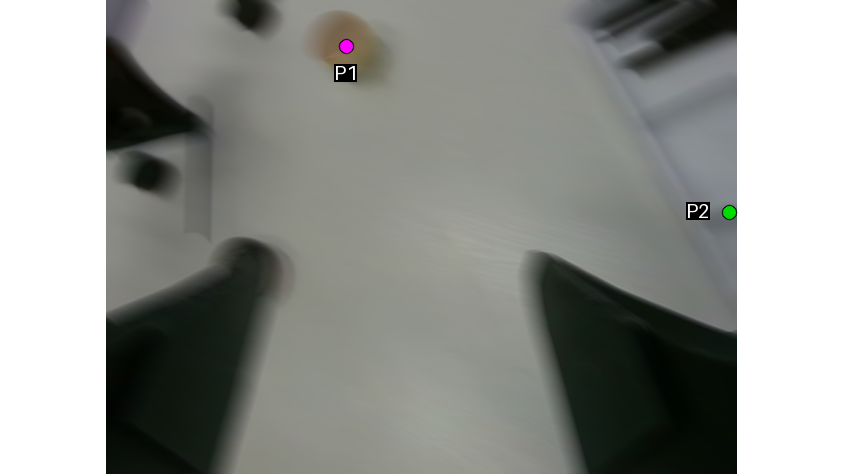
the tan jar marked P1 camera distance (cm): 44.1
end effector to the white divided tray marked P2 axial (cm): 11.1
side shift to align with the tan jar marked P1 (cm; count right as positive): -5.2
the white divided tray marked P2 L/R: right
